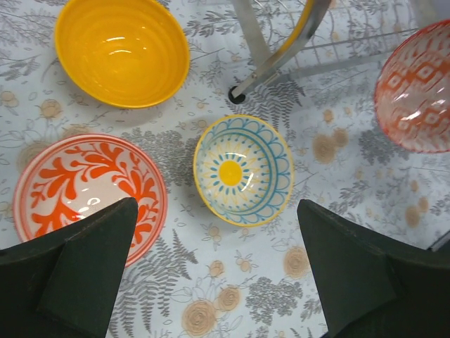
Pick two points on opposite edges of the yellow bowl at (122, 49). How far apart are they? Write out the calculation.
Actual size: about 12.5 cm
Opposite edges: (58, 54), (188, 54)
Size in the image = 188 - 58 = 130 px
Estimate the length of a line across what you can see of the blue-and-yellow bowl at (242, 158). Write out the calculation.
Actual size: about 11.9 cm
Opposite edges: (240, 225), (246, 115)
Size in the image = sqrt((246 - 240)^2 + (225 - 115)^2) = 110 px
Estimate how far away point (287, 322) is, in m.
0.355
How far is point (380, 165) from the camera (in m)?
0.462
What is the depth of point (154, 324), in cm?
29.3
